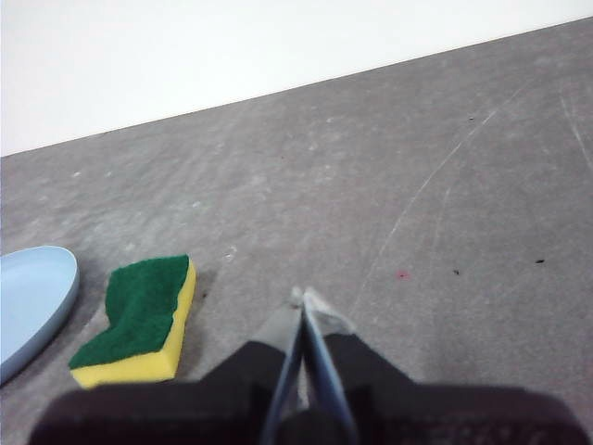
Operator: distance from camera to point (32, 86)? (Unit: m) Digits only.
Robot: 0.813
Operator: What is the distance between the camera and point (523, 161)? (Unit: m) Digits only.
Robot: 0.376
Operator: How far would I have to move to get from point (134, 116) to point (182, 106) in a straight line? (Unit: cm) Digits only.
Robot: 10.5
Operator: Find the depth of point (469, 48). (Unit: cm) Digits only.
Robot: 67.1
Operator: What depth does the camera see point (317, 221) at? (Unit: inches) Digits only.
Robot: 15.3
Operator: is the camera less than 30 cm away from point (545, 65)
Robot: no
